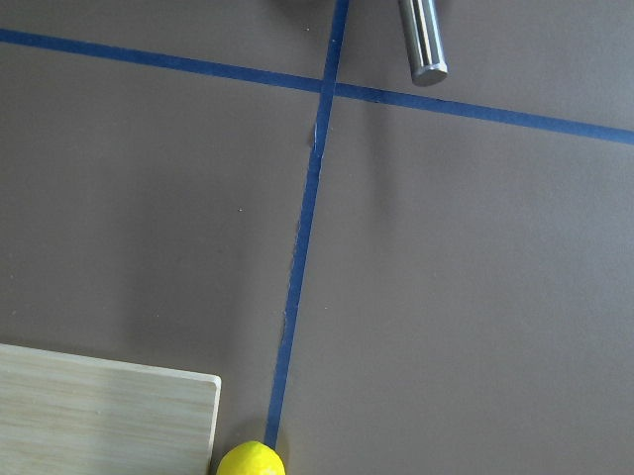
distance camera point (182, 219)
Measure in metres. Roughly 0.360 metres from the viewpoint.
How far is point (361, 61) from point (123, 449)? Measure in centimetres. 35.2 centimetres or so.
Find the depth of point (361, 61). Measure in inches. It's 14.1 inches away.
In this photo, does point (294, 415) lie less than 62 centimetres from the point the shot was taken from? Yep.
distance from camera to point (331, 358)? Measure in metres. That's 0.363 metres.
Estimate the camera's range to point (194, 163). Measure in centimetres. About 35.9 centimetres.
